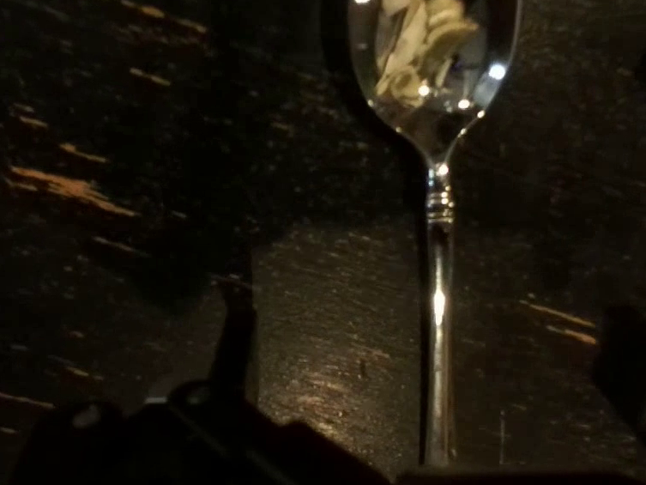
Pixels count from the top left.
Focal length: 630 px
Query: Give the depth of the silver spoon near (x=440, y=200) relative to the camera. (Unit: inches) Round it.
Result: Estimated at 7 in.
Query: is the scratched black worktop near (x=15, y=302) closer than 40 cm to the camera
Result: Yes
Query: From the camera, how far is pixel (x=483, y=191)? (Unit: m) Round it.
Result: Its depth is about 0.18 m.
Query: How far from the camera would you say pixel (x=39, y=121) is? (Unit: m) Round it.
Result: It's roughly 0.16 m from the lens.
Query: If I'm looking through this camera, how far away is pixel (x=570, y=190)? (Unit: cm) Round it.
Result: Close to 18 cm.
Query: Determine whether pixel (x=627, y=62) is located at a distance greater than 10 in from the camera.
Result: No
